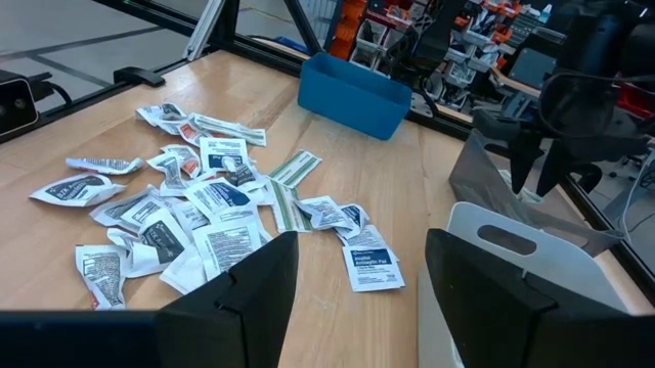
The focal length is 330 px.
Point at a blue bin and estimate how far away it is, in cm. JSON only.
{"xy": [346, 93], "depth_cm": 52.4}
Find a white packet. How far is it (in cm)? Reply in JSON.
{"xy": [85, 189], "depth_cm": 27.4}
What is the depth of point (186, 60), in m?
0.564
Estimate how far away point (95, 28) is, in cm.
253.4
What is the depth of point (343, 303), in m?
0.276
